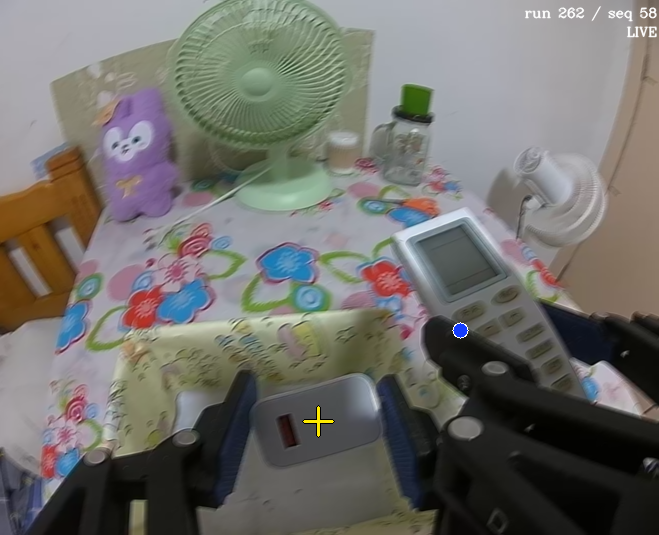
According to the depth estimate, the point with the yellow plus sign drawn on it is 0.101 meters from the camera.
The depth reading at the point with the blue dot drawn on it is 0.102 meters.
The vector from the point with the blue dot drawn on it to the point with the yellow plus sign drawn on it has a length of 0.060 meters.
